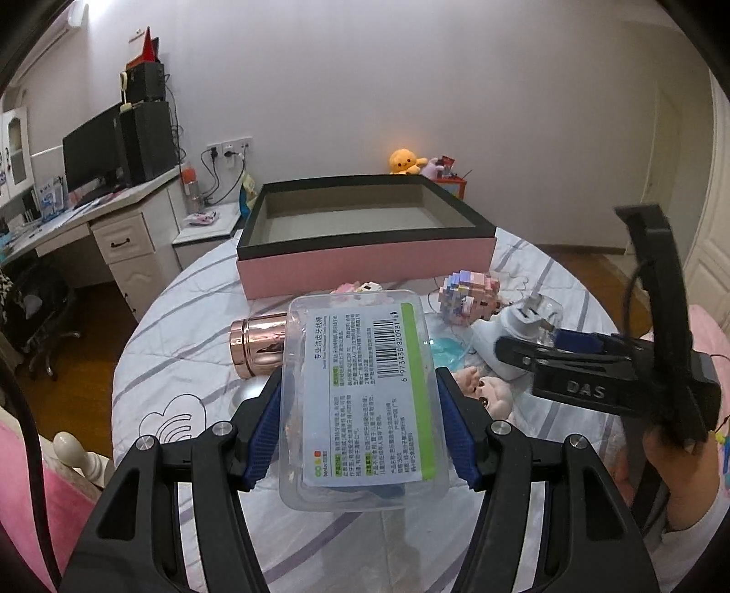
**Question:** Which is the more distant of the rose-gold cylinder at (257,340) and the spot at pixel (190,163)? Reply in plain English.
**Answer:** In this photo, of the rose-gold cylinder at (257,340) and the spot at pixel (190,163), the more distant one is the spot at pixel (190,163).

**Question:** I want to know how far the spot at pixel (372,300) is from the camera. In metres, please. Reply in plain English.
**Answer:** Seen from the camera, the spot at pixel (372,300) lies at a depth of 0.121 metres.

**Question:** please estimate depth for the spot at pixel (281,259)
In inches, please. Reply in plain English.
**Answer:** Measured from the camera, the spot at pixel (281,259) is 9.7 inches away.

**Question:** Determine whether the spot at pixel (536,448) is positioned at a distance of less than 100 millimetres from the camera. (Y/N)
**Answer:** Y.

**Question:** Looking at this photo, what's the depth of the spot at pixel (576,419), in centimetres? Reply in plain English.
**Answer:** In camera coordinates, the spot at pixel (576,419) has a depth of 14.7 centimetres.

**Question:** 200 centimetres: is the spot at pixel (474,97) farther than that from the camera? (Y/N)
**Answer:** N.

